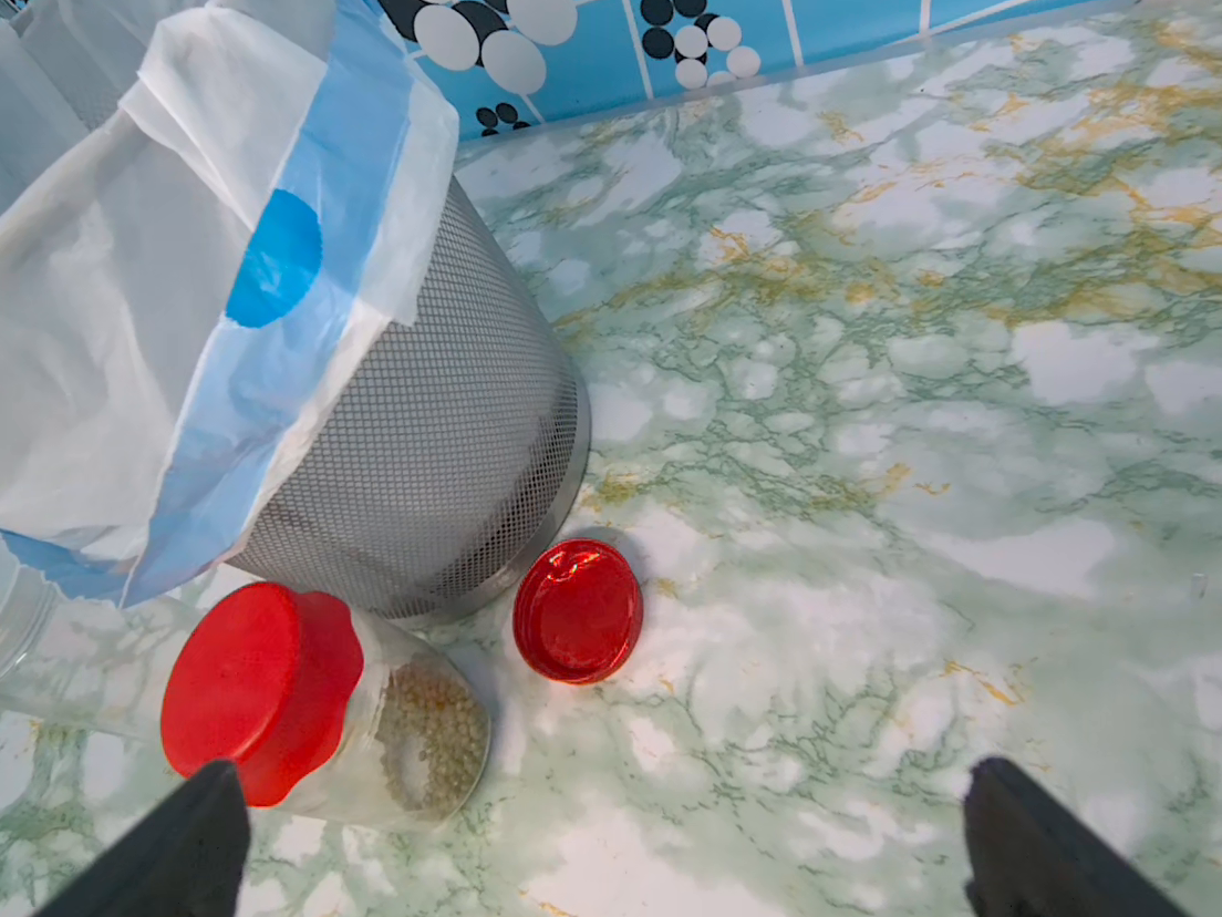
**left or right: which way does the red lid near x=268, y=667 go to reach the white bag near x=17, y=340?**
left

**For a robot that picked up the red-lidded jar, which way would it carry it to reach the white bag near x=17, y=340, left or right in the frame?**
left

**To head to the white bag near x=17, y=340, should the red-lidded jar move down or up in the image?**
up

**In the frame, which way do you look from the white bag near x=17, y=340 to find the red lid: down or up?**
down

